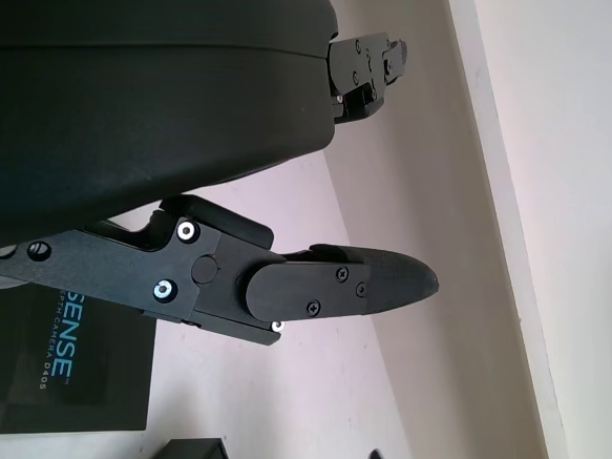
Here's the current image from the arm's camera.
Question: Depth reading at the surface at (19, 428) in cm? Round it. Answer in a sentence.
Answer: The surface at (19, 428) sits 14 cm from the camera.

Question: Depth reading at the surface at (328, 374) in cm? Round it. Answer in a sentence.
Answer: The surface at (328, 374) sits 42 cm from the camera.

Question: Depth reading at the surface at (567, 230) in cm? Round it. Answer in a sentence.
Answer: The surface at (567, 230) sits 53 cm from the camera.

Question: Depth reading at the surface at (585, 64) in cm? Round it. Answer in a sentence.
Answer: The surface at (585, 64) sits 47 cm from the camera.

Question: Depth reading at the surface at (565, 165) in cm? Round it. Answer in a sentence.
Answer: The surface at (565, 165) sits 51 cm from the camera.

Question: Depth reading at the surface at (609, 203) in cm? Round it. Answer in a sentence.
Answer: The surface at (609, 203) sits 50 cm from the camera.

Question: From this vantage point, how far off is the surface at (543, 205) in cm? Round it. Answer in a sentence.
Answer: The surface at (543, 205) sits 53 cm from the camera.

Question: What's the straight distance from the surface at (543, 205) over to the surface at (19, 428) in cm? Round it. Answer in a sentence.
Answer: The direct distance between the surface at (543, 205) and the surface at (19, 428) works out to 57 cm.

